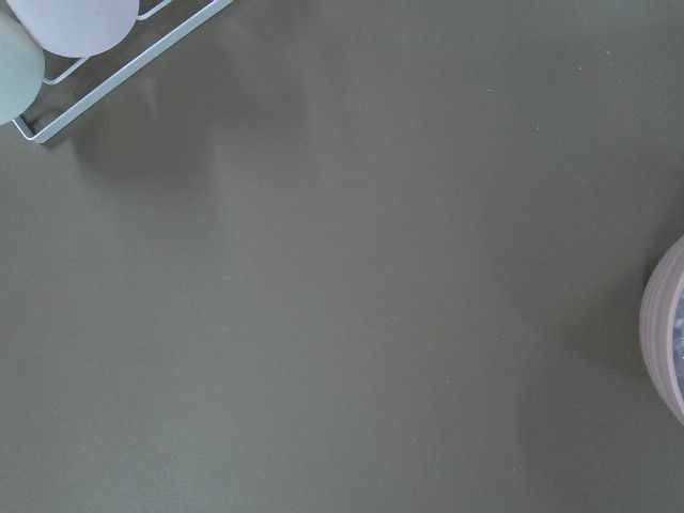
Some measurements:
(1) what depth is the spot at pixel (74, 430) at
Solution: Its depth is about 41.7 centimeters.
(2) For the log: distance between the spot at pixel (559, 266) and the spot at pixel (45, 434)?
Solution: Estimated: 45.0 centimeters.
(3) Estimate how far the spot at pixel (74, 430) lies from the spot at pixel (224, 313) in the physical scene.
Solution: 16.2 centimeters
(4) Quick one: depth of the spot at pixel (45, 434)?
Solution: Approximately 41.8 centimeters.
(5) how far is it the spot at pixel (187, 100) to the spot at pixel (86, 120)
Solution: Around 8.6 centimeters, point to point.
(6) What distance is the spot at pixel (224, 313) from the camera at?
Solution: Approximately 41.1 centimeters.
